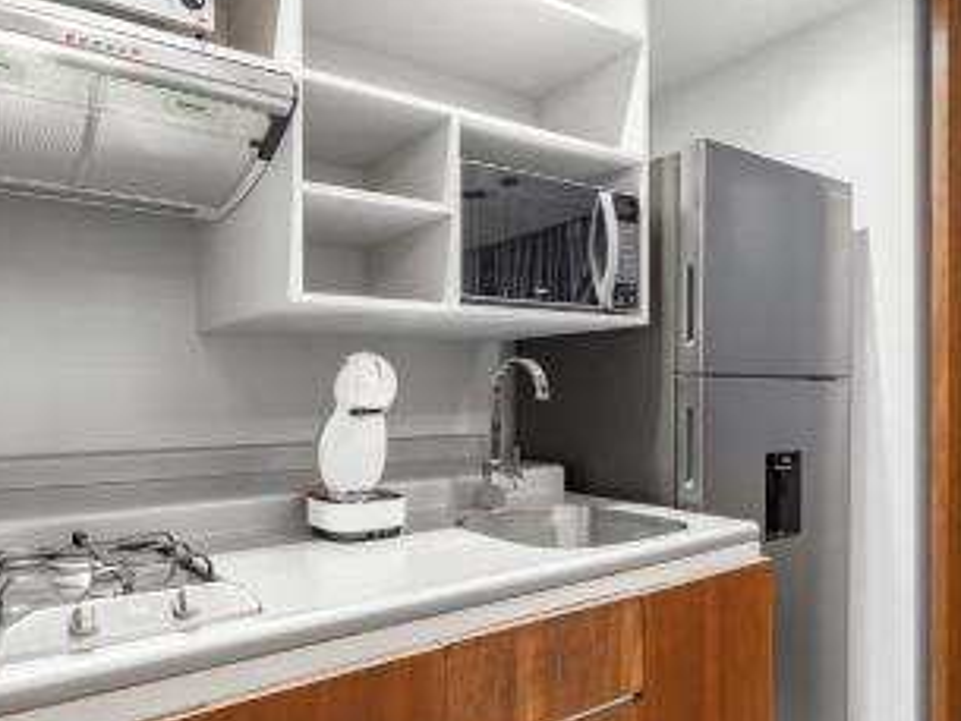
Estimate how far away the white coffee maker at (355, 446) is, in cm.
153.6
